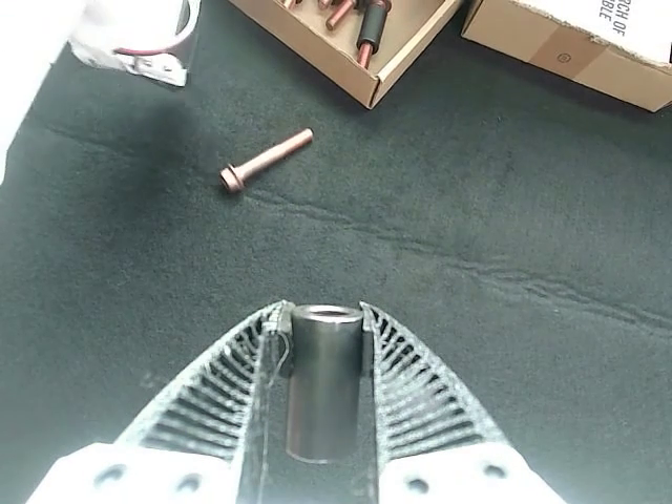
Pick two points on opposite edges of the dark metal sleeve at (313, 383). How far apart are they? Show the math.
Real size ~ 2.0 cm
Endpoints: (288, 382), (360, 385)
Size in the image = sqrt((360 - 288)**2 + (385 - 382)**2) = 72 px
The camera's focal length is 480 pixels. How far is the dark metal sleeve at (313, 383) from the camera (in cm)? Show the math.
Depth = focal length * real size / size in the image = 480 * 2.0 / 72 = 13.3 cm
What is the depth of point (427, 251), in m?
0.362
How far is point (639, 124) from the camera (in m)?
0.422
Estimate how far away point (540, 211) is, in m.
0.384
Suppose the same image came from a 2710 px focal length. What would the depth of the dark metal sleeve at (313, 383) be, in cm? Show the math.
Depth = focal length * real size / size in the image = 2710 * 2.0 / 72 = 75.3 cm
